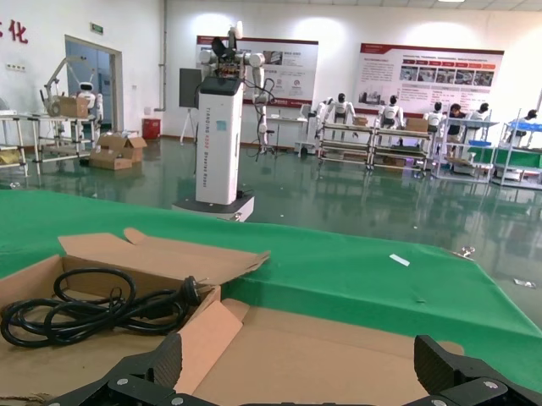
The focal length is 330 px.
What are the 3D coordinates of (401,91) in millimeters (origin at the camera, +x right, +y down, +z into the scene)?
(2379, -2092, 6086)

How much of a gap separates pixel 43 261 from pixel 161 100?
7.22 metres

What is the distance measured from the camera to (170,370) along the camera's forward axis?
5.34 inches

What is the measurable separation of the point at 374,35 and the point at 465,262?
20.791ft

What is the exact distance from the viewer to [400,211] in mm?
3702

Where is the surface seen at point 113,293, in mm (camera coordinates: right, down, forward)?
(-225, 125, 464)

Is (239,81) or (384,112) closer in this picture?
(239,81)

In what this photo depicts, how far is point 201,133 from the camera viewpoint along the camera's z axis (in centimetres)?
254.1

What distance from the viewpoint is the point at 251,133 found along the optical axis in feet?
20.81

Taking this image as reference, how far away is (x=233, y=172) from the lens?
2.67 m

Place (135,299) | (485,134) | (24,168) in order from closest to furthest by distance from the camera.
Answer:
(135,299) → (24,168) → (485,134)

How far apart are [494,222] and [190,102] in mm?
5533

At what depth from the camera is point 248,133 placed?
635.5 cm

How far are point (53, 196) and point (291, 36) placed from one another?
20.247ft

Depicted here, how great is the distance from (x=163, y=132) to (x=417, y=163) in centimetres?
511.6

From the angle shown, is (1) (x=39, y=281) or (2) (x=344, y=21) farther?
(2) (x=344, y=21)

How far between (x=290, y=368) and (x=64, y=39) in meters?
6.35

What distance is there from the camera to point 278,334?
0.42 meters

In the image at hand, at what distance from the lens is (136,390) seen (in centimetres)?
10.2

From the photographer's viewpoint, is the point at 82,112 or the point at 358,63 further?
the point at 358,63

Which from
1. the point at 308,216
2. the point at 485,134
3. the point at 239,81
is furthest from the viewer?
the point at 485,134

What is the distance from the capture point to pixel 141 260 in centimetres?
51.5

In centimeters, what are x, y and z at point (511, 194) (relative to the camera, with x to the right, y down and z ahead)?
(347.2, -14.7, 478.4)
